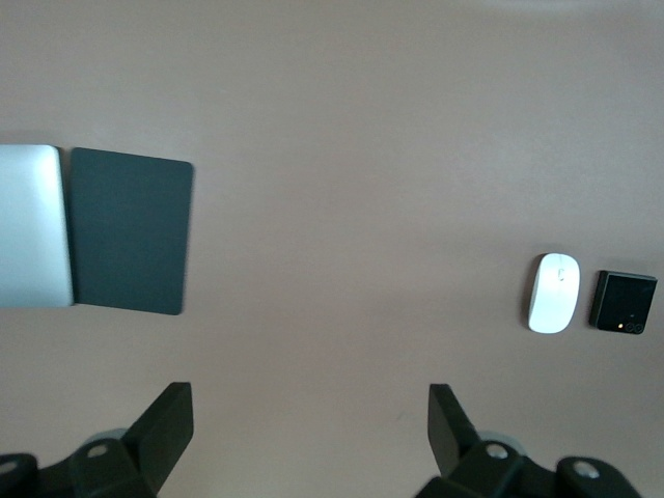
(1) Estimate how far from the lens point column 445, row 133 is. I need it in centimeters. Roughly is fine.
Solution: Approximately 53 cm.
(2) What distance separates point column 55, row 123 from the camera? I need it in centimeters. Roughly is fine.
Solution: I'd estimate 51 cm.
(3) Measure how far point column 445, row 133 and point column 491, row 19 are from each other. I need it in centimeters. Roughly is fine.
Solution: I'd say 15 cm.
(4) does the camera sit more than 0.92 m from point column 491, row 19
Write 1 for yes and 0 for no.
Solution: 0
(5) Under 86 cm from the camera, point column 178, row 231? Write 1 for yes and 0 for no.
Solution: 1
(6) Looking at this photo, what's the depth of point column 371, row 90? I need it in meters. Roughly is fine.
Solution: That's 0.52 m.
